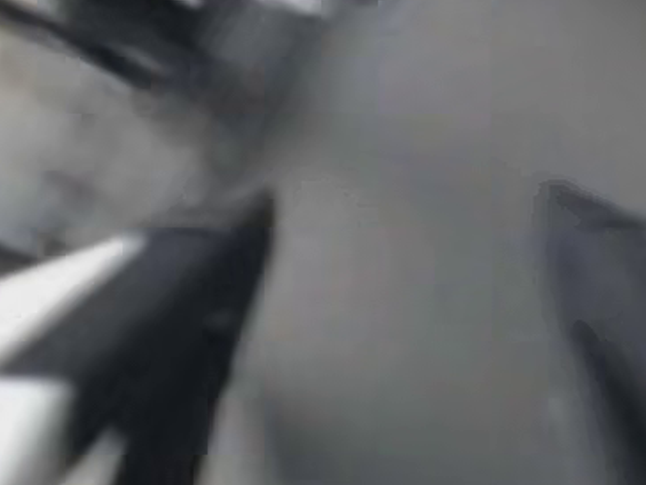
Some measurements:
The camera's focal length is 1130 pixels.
How far away does the spot at pixel (x=307, y=221) sit from the point where this was shot? Give it in centimetres. Just the number.
51.3
Give me the depth of the spot at pixel (x=441, y=324). Give it in centimetres. Just the number.
40.6
Estimate depth: the spot at pixel (x=568, y=23). Give it in centimetres. Just the number.
38.6
Estimate the camera's range to the spot at pixel (x=341, y=338). Give it in centimetres. Just the number.
46.1
The spot at pixel (x=421, y=205) nearer to the lens than the spot at pixel (x=547, y=413)? Write 1 for yes and 0 for no.
0
